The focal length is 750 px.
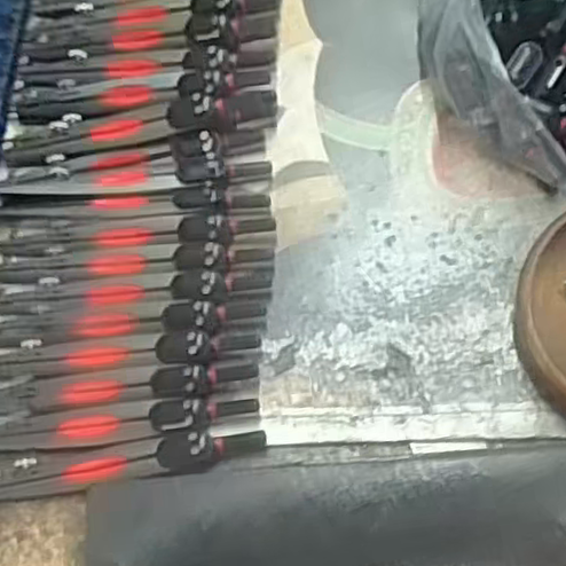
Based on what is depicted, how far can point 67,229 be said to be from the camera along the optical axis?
0.359 meters

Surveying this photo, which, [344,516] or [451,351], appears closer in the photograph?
[344,516]

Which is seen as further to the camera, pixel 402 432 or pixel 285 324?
pixel 285 324

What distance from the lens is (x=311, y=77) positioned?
39.9cm

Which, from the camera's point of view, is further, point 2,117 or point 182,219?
point 2,117

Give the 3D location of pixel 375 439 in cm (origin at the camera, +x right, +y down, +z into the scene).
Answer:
(3.8, 6.5, 30.1)

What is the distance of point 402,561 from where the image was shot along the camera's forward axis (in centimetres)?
26.5

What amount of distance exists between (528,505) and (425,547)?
0.142 feet

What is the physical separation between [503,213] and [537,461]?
124mm

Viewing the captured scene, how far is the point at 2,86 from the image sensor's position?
41.0 centimetres

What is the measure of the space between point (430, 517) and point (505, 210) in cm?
15.3

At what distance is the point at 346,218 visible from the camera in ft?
1.170

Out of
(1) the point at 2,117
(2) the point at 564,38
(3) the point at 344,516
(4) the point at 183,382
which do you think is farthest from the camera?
(1) the point at 2,117

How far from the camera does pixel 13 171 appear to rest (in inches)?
15.14

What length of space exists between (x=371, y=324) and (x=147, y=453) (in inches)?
4.31

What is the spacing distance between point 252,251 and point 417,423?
0.109m

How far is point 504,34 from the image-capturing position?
13.94 inches

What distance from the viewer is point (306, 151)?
37.7 centimetres

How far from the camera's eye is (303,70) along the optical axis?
0.400 metres

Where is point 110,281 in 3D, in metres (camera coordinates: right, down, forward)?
(-0.075, 0.001, 0.344)

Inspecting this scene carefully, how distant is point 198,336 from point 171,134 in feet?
0.343

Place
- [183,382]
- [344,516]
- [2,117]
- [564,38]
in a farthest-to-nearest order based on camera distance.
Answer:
[2,117], [564,38], [183,382], [344,516]

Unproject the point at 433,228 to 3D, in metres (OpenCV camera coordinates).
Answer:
(0.071, -0.025, 0.350)
